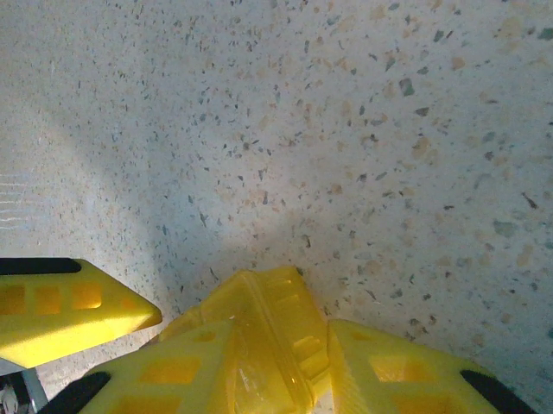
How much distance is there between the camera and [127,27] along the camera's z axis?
0.579 feet

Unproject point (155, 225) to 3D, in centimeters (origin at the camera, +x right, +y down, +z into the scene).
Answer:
(-6.1, 0.8, 16.9)

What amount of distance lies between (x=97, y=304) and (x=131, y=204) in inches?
2.77

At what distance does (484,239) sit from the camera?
0.07 metres

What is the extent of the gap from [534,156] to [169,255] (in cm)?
14.3

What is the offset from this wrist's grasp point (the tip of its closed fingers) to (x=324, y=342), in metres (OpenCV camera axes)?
(0.013, 0.005, 0.007)

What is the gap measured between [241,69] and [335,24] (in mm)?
40

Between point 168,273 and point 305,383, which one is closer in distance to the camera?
point 305,383

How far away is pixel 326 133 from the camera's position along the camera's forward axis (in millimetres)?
100

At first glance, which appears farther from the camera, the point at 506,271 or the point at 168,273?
the point at 168,273

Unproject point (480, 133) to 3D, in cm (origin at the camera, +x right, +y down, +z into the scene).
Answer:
(4.5, -1.7, 7.4)

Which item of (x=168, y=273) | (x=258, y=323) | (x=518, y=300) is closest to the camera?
(x=518, y=300)

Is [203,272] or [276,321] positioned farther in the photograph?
[203,272]

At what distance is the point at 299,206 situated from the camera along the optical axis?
0.356 feet

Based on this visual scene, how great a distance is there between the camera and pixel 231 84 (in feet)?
0.41

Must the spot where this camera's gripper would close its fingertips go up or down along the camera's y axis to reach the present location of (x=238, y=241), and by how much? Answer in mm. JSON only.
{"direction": "up", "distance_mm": 23}

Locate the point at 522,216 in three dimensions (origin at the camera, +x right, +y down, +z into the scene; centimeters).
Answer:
(5.1, 0.1, 7.0)

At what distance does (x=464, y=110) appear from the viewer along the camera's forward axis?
0.249 feet

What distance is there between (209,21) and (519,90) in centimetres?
11.1

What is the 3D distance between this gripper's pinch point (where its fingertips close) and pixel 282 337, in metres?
0.001

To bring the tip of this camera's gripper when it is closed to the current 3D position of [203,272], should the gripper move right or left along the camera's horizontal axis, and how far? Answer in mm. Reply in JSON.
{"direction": "left", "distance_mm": 33}

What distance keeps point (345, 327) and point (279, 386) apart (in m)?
0.03

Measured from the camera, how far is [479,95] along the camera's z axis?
0.242 ft

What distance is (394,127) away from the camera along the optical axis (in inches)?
3.41

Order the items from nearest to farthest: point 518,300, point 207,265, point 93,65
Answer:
point 518,300 < point 207,265 < point 93,65

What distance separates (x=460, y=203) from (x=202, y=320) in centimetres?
8.1

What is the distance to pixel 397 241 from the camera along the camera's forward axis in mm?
88
